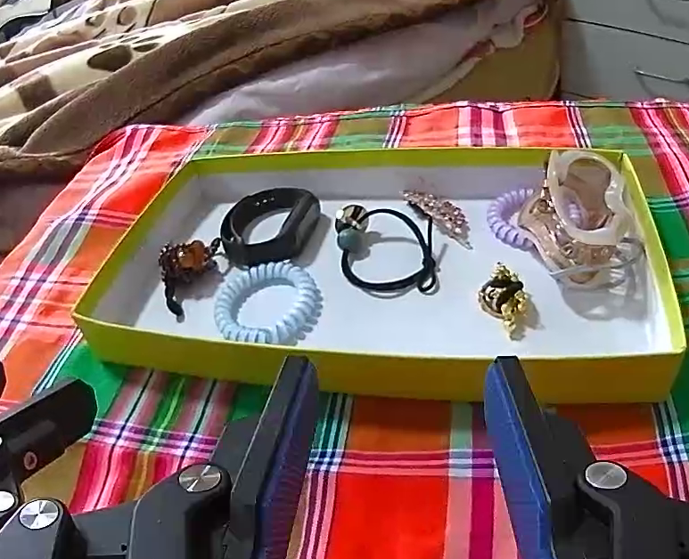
the surface at [618, 328] distance from lens - 22.9 cm
the surface at [573, 57] depth - 84.2 cm
measured depth of the surface at [78, 404] - 15.0 cm
